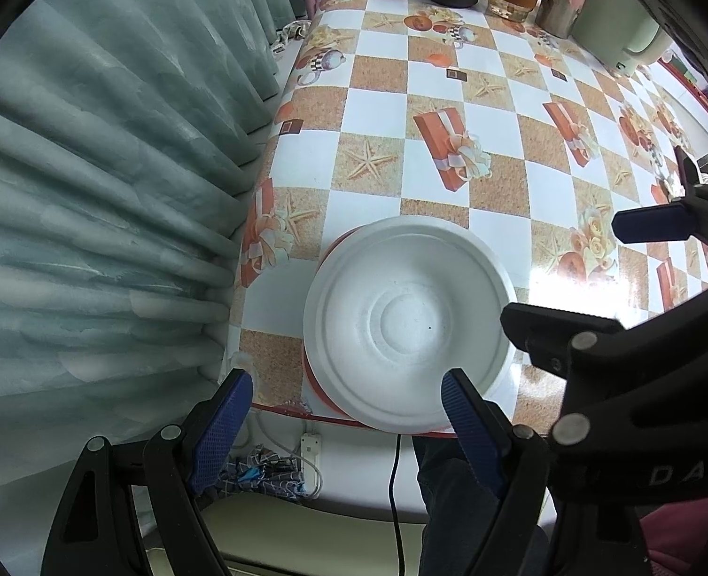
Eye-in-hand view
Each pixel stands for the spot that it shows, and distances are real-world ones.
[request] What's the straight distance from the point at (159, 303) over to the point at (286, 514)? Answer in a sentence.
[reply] The vector from the point at (159, 303) to the point at (286, 514) has a length of 63.4 cm.
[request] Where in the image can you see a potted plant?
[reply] I can't tell, because I don't see any potted plant.
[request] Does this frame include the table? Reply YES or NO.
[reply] YES.
